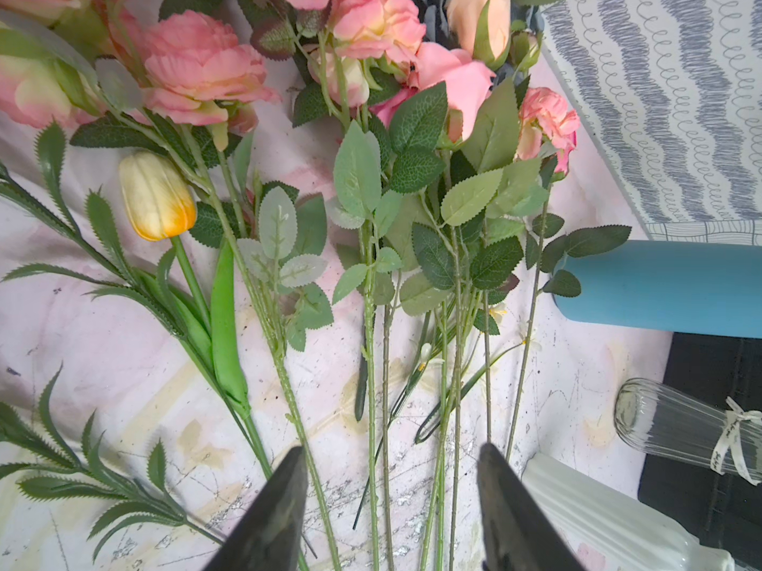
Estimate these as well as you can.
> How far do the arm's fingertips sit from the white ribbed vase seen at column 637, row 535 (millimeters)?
Around 375 mm.
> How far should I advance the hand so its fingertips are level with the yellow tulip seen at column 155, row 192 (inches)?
Around 4.7 in.
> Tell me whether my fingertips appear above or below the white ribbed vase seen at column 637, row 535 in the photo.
Above.
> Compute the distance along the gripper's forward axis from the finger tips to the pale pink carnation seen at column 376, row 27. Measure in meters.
Around 0.167 m.
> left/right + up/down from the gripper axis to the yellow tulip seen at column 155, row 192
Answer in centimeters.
Left by 12.2 cm, then up by 3.4 cm.
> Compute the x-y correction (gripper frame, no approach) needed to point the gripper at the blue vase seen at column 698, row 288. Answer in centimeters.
Right by 28.3 cm, then down by 8.2 cm.
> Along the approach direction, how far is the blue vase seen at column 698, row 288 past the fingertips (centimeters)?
Around 22.4 cm.
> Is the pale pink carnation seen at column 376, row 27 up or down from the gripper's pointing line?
Up.
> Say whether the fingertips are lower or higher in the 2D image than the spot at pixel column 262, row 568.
Higher.
